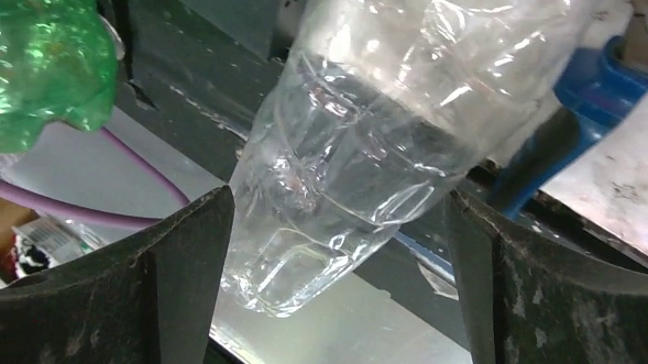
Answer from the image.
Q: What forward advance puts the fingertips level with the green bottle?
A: 3.8 cm.
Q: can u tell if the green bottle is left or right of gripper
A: Left.
